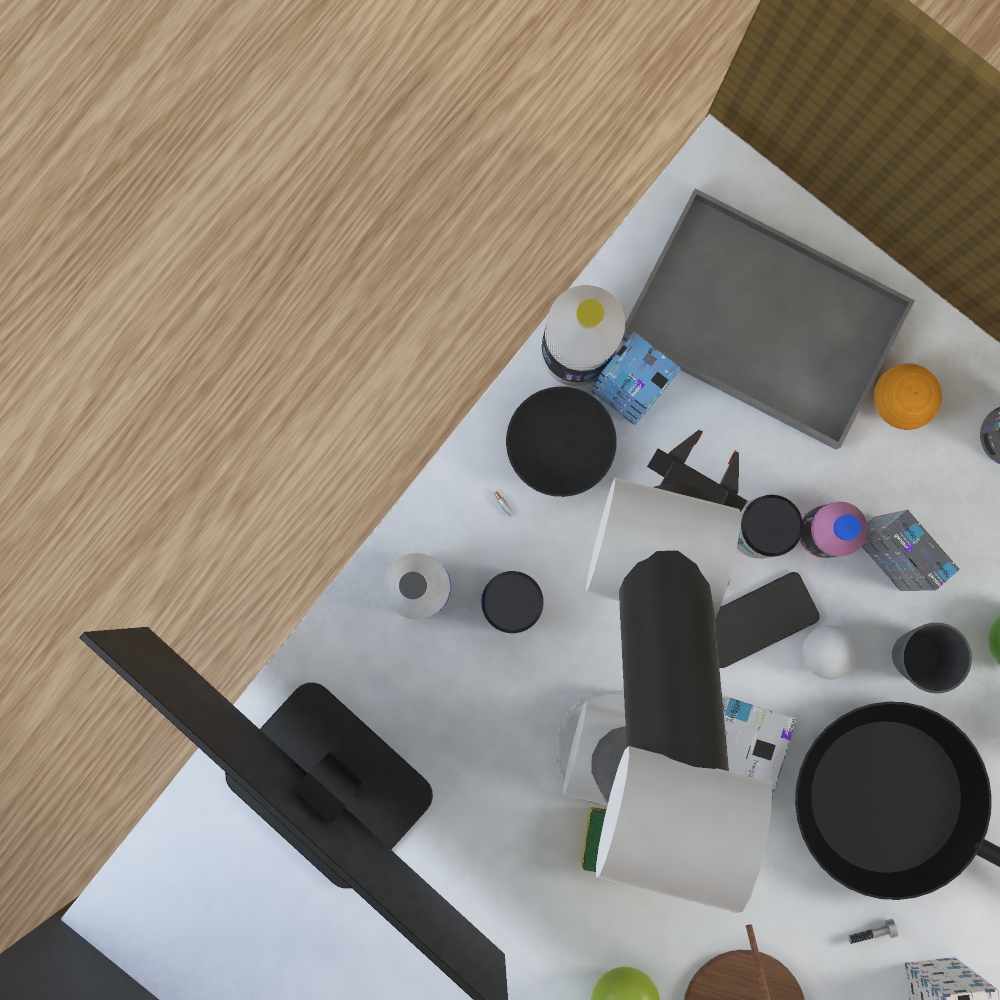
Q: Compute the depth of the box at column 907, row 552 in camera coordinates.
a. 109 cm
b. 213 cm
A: b. 213 cm
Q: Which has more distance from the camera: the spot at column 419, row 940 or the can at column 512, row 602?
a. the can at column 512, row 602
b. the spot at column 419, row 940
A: a. the can at column 512, row 602
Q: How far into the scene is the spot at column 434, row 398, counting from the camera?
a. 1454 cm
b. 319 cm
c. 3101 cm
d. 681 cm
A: b. 319 cm
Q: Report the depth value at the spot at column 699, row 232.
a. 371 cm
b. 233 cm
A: b. 233 cm
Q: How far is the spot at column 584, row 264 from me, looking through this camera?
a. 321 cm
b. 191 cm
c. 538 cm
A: a. 321 cm
